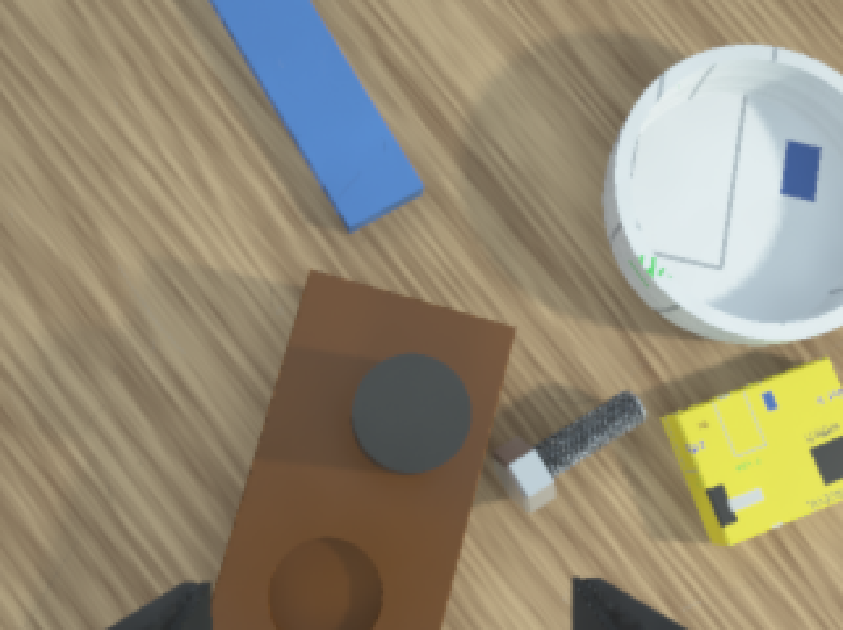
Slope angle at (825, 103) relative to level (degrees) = 84
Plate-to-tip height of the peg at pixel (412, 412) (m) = 0.019
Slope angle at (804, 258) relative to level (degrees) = 0
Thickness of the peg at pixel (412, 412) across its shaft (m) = 0.031
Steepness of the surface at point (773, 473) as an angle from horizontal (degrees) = 0
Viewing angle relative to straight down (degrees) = 15
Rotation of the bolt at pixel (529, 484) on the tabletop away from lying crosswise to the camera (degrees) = 31
